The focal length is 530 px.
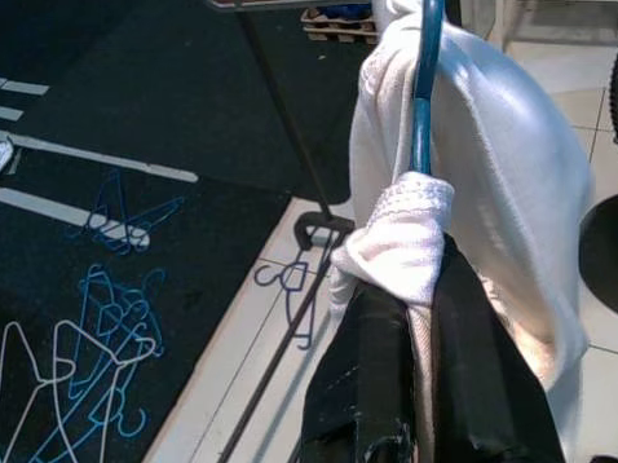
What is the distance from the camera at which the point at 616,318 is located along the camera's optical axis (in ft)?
3.191

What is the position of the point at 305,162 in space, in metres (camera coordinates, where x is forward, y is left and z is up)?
(0.981, 0.005, 0.131)

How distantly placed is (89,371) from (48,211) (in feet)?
1.721

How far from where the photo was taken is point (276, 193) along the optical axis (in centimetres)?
130.8

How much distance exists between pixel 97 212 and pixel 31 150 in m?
0.405

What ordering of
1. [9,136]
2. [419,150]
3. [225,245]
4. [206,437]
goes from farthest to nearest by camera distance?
[9,136] → [225,245] → [206,437] → [419,150]

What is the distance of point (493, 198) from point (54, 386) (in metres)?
1.201

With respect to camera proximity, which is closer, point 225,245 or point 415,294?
point 415,294

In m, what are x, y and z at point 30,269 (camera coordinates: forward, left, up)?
(1.332, 0.678, -0.092)

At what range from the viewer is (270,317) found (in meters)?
1.116

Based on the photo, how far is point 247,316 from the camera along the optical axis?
3.704 feet

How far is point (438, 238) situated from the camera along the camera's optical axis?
84 mm

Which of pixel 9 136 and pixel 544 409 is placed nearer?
pixel 544 409

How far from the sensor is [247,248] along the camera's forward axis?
1222 millimetres

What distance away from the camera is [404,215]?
8.3cm

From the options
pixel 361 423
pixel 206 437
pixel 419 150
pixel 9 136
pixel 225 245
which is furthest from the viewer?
pixel 9 136

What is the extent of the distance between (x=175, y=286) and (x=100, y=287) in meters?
0.186

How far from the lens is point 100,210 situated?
1.398 meters

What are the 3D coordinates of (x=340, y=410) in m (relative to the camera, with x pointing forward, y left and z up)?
(0.066, -0.004, -0.023)

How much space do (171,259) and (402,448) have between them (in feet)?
4.048

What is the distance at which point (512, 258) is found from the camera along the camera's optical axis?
11.6 centimetres

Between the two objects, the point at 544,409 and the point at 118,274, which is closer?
the point at 544,409

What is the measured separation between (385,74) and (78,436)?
3.698 feet
